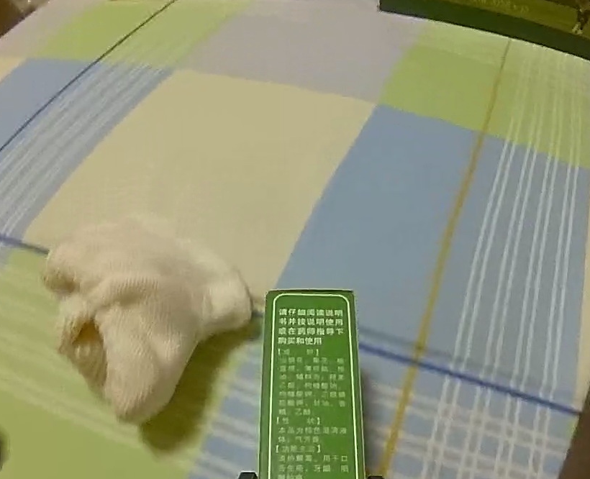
### Quick one: the spot at pixel [458, 308] or the spot at pixel [578, 40], which is farther out from the camera? Reply in plain English.
Comparing how far the spot at pixel [578, 40] and the spot at pixel [458, 308] are from the camera, the farther is the spot at pixel [578, 40].

### Quick one: the spot at pixel [578, 419] or the spot at pixel [194, 86], which is farther out from the camera? Reply in plain English.
Comparing how far the spot at pixel [194, 86] and the spot at pixel [578, 419] are from the camera, the farther is the spot at pixel [194, 86].

### Quick one: the spot at pixel [17, 344] or the spot at pixel [207, 196], which is farther out from the camera? Reply in plain English.
Comparing how far the spot at pixel [207, 196] and the spot at pixel [17, 344] are from the camera, the farther is the spot at pixel [207, 196].

### Distance between the spot at pixel [247, 346] and the spot at pixel [578, 40] please
Reply in plain English.
From the spot at pixel [247, 346] to the spot at pixel [578, 40] it is 38.6 cm.

### How far does the camera sit from the spot at pixel [247, 346]? Reply in plain English.
The distance between the lens and the spot at pixel [247, 346] is 22.4 cm.

### Give the 3D distance separating the spot at pixel [578, 419] and the spot at pixel [458, 308]. Reply in plain English.
The distance separating the spot at pixel [578, 419] and the spot at pixel [458, 308] is roughly 7.5 cm.

